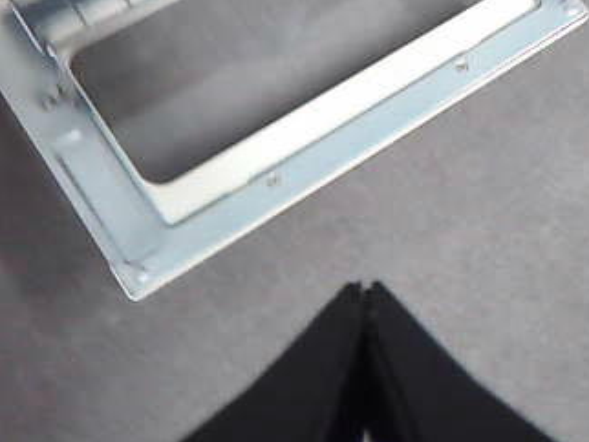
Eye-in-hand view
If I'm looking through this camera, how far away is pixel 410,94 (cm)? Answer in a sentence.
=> The estimated depth of pixel 410,94 from the camera is 42.8 cm.
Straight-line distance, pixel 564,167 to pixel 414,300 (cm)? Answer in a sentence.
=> As the crow flies, pixel 564,167 to pixel 414,300 is 12.2 cm.
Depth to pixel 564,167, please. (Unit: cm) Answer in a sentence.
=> The camera sees pixel 564,167 at a depth of 47.5 cm.
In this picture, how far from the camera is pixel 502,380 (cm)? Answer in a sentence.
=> Measured from the camera, pixel 502,380 is 44.3 cm away.
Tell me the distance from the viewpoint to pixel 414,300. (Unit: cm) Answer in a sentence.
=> In this image, the depth of pixel 414,300 is roughly 44.9 cm.
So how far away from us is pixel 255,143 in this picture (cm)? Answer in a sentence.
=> Along the camera's viewing axis, pixel 255,143 is 41.8 cm out.
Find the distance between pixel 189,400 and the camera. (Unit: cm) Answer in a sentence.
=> The distance from the camera to pixel 189,400 comes out to 42.7 cm.
